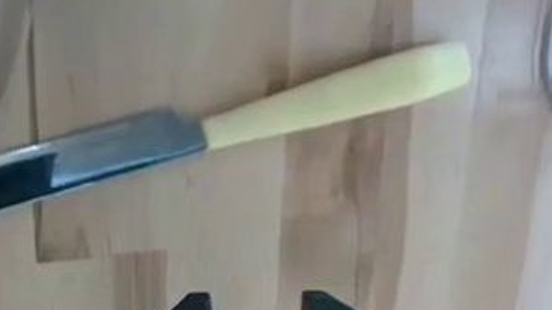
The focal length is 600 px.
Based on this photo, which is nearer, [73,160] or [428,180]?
[73,160]

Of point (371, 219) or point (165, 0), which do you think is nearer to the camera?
point (165, 0)

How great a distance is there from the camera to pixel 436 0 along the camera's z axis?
242 mm

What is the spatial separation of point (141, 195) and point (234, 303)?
2.17 inches

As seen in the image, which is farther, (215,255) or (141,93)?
(215,255)

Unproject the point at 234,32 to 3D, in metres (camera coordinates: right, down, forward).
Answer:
(-0.014, -0.040, 0.203)

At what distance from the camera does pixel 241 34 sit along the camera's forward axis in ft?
0.672

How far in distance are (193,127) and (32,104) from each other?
0.167 ft

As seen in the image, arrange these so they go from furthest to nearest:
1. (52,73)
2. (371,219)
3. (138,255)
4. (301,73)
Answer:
(371,219) > (301,73) > (138,255) > (52,73)

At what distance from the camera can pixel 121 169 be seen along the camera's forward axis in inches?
7.42

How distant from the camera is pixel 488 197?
0.897 feet

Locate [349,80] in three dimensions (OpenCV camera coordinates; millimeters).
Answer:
(25, -25, 220)

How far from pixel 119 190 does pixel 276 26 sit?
0.250 feet

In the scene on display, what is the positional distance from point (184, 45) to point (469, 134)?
130 millimetres

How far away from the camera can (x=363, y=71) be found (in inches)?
8.76

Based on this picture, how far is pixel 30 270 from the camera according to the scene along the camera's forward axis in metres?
0.180

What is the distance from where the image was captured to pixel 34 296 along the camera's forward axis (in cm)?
18.1

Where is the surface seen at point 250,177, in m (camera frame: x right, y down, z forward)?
(-0.009, 0.008, 0.214)

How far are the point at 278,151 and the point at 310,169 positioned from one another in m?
0.015

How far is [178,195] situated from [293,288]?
62 millimetres

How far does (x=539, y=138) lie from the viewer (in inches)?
11.12

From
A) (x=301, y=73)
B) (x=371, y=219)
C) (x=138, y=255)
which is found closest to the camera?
(x=138, y=255)

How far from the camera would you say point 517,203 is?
283 mm
